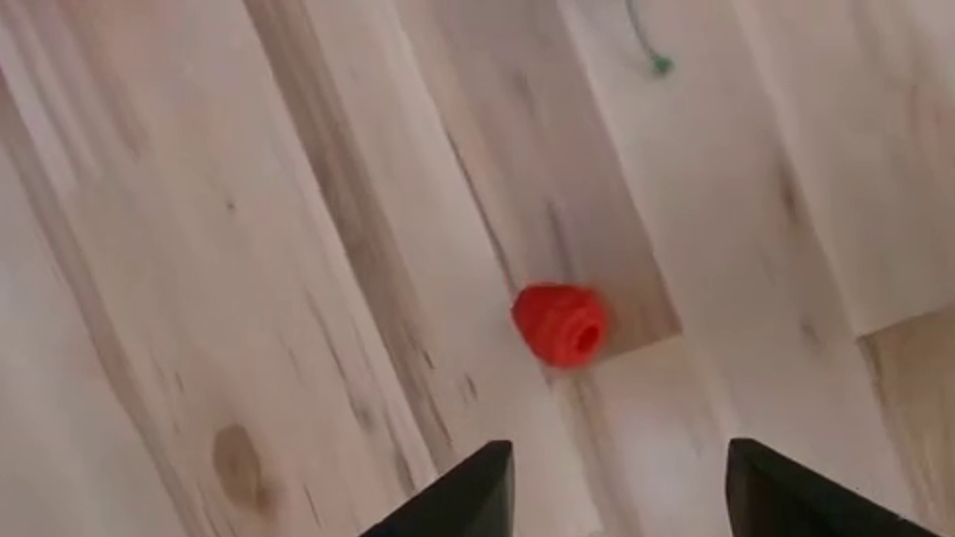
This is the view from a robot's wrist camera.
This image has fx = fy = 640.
Teleop here, how wide is the small red berry so I can set the jaws? around 2.6 centimetres
How far from the camera would you say the small red berry is? around 17.2 centimetres
